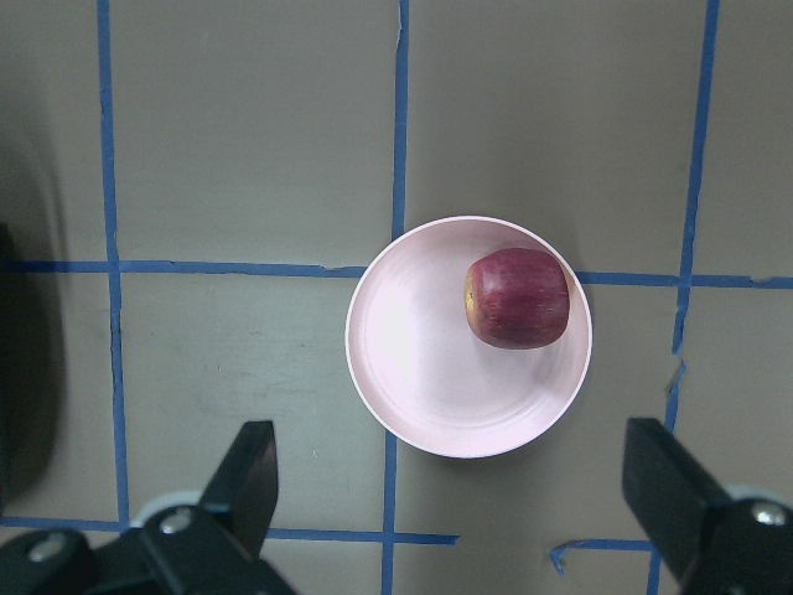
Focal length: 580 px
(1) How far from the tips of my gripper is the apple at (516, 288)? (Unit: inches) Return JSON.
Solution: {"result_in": 10.2}
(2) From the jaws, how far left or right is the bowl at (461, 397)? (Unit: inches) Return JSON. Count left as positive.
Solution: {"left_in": -1.1}
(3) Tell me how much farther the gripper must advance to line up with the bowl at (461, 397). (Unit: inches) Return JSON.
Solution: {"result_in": 12.5}
